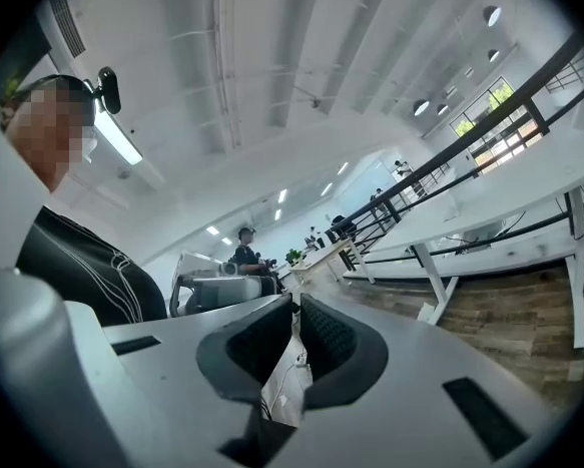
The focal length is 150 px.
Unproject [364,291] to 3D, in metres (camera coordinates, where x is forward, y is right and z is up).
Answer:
(2.161, 1.112, -0.903)

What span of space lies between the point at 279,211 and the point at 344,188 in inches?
119.63

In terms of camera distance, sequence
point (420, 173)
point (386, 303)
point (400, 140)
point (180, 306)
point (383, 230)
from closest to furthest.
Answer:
1. point (180, 306)
2. point (420, 173)
3. point (386, 303)
4. point (383, 230)
5. point (400, 140)

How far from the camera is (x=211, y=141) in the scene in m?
2.62

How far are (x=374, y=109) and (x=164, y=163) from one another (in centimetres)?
650.5

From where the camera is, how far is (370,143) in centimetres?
394.8

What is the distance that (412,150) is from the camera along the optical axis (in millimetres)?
4571

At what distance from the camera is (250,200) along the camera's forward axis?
9.945 feet

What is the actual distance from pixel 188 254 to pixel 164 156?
3357 millimetres

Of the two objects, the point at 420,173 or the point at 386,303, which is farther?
the point at 386,303

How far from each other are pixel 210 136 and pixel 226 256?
4.94 m

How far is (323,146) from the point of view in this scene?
3573 millimetres

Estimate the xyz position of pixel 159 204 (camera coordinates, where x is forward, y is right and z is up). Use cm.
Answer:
(256.8, -276.0, 56.0)

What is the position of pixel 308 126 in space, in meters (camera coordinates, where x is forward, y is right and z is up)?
(3.522, 0.416, 2.892)

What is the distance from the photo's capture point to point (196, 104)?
1.76m

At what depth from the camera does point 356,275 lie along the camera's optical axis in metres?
2.69

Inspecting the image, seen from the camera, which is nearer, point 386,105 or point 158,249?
point 158,249

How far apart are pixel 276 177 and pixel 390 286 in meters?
2.94

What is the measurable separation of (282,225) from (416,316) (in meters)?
5.80

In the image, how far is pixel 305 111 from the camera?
10.437 feet

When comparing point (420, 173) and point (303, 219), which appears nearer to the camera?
point (420, 173)

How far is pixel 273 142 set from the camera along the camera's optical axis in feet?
10.72

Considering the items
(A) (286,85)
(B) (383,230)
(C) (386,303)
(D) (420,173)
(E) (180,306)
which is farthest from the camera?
(B) (383,230)
